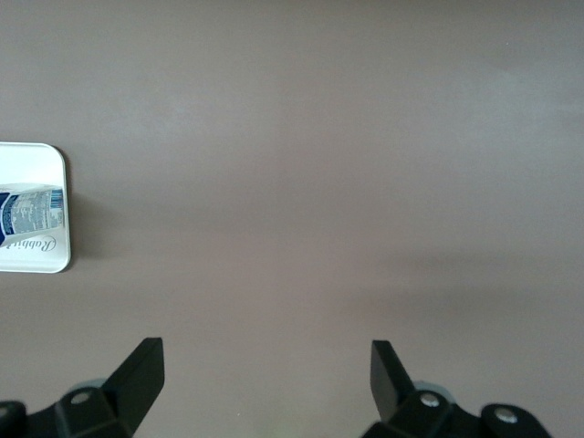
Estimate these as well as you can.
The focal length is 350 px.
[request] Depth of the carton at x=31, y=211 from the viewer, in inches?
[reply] 20.9 inches
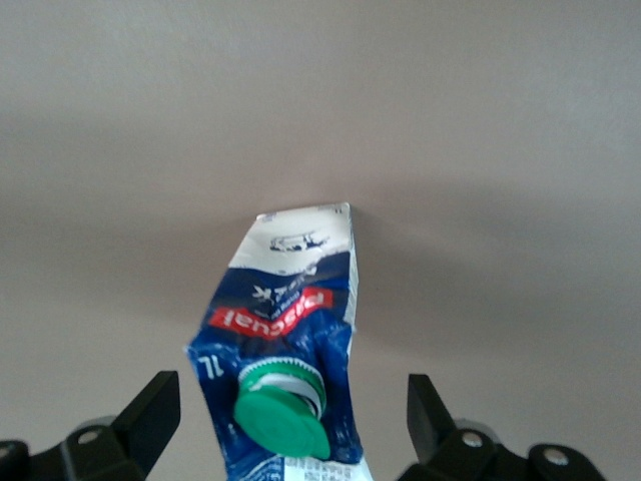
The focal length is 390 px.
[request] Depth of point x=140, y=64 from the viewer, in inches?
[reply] 10.9 inches
